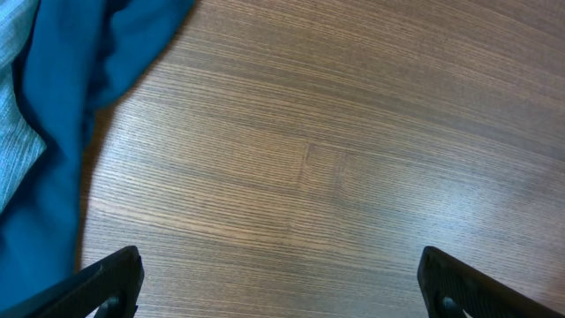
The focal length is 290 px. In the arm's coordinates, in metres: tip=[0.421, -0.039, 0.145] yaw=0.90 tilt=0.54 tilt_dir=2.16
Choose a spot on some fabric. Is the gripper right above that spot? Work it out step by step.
Fabric: pixel (22, 146)
Going straight down, the gripper lands at: (249, 207)
Gap right in the picture ≈ -0.150 m
Gap up in the picture ≈ 0.046 m
Picture right, in the arm's axes = (cos(yaw), sin(yaw)) = (cos(0.90), sin(0.90)) = (0.622, 0.783)
Picture up, in the arm's axes = (-sin(yaw), cos(yaw)) = (-0.783, 0.622)
Move = gap right * picture right + gap up * picture up = -0.150 * (0.622, 0.783) + 0.046 * (-0.783, 0.622) = (-0.129, -0.089) m
Target = tip + move = (0.421, -0.039) + (-0.129, -0.089) = (0.292, -0.128) m
Distance to move = sqrt((-0.129)^2 + (-0.089)^2) = 0.157 m
Lined up (within 0.02 m)? 0.157 >= 0.02, so no
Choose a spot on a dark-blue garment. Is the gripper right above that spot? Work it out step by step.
Dark-blue garment: pixel (99, 39)
Going straight down, the gripper lands at: (249, 207)
Gap right in the picture ≈ -0.114 m
Gap up in the picture ≈ 0.127 m
Picture right, in the arm's axes = (cos(yaw), sin(yaw)) = (cos(0.90), sin(0.90)) = (0.622, 0.783)
Picture up, in the arm's axes = (-sin(yaw), cos(yaw)) = (-0.783, 0.622)
Move = gap right * picture right + gap up * picture up = -0.114 * (0.622, 0.783) + 0.127 * (-0.783, 0.622) = (-0.170, -0.010) m
Target = tip + move = (0.421, -0.039) + (-0.170, -0.010) = (0.251, -0.049) m
Distance to move = sqrt((-0.170)^2 + (-0.010)^2) = 0.170 m
Lined up (within 0.02 m)? 0.170 >= 0.02, so no
